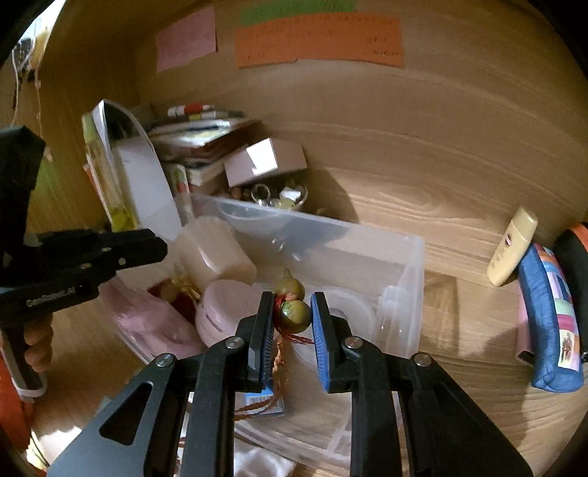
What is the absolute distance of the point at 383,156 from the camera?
9.00 inches

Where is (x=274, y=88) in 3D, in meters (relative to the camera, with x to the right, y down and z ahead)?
(-0.019, -0.190, 0.230)

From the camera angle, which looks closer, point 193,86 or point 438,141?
point 438,141

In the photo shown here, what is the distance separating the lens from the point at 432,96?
160 mm

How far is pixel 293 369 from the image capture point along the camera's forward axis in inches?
6.25

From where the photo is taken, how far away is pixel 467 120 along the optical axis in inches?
6.09

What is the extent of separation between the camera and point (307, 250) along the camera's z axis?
21.5cm

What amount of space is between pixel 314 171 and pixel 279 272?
0.135 m

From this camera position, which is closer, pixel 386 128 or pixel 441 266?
pixel 386 128

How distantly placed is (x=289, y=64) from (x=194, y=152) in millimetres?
150

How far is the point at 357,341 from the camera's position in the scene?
0.252 ft

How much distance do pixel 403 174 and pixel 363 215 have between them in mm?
78

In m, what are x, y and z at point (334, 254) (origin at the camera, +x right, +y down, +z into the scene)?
(0.039, 0.009, 0.201)

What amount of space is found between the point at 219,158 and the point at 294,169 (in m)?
0.088

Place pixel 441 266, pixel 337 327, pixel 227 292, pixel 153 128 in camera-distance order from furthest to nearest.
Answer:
1. pixel 153 128
2. pixel 441 266
3. pixel 227 292
4. pixel 337 327

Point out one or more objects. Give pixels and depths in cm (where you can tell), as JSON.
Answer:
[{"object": "clear plastic bin", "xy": [404, 264]}, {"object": "small green gourd charm", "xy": [294, 312], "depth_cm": 10.6}, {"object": "pink pouch", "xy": [147, 323]}, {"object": "pink round case", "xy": [224, 308], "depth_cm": 13.5}, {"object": "blue pencil case", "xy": [548, 316]}, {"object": "white cup", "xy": [217, 249], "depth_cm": 18.4}]

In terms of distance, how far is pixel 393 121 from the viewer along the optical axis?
0.199 m

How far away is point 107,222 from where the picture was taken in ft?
1.090
